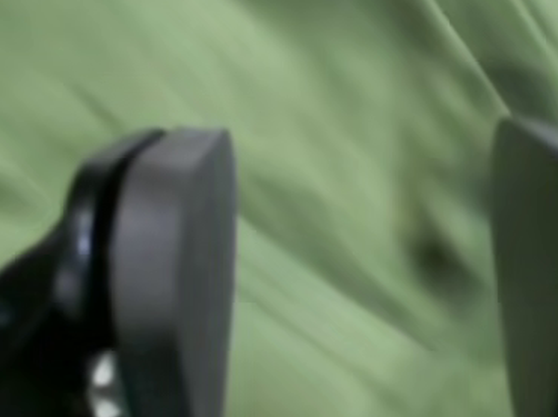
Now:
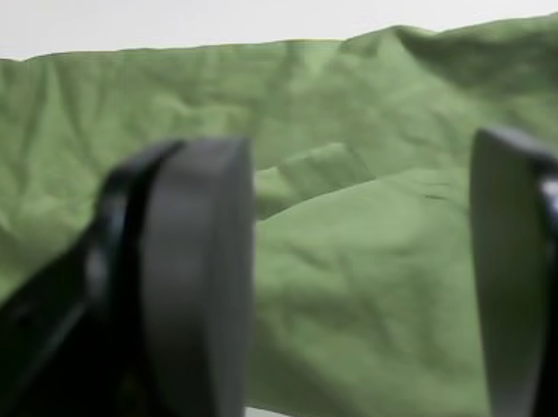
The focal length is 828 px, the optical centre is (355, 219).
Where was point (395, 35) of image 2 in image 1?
out of view
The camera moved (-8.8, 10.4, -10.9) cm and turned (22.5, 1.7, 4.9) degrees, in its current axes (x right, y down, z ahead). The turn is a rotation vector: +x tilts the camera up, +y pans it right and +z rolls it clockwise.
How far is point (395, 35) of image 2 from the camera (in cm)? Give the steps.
In image 1: out of view, so can't triangulate
Depth by eye ≈ 37.3 cm
